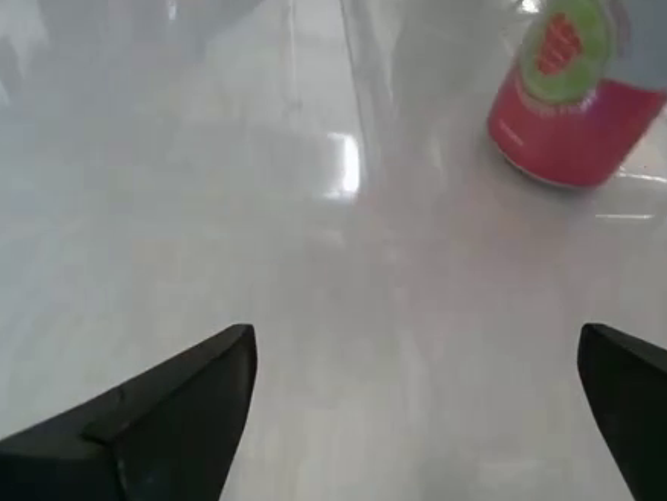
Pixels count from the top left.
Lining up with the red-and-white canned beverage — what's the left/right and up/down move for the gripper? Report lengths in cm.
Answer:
7.5 cm to the right / 6.8 cm up.
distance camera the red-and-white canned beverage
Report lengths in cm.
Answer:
Approximately 18.0 cm.
